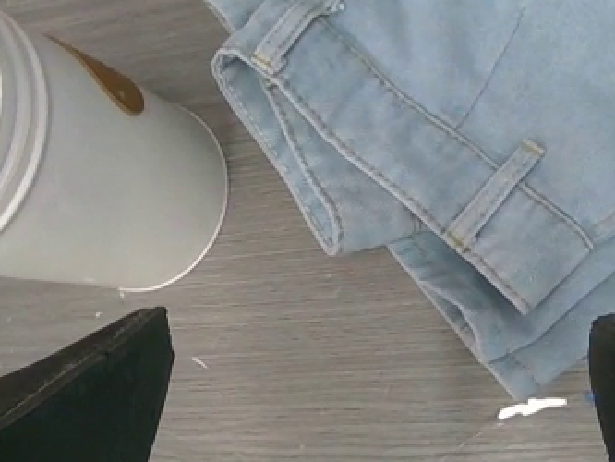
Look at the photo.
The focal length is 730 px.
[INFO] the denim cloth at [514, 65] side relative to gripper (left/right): right
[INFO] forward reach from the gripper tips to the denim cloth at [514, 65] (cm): 19.2
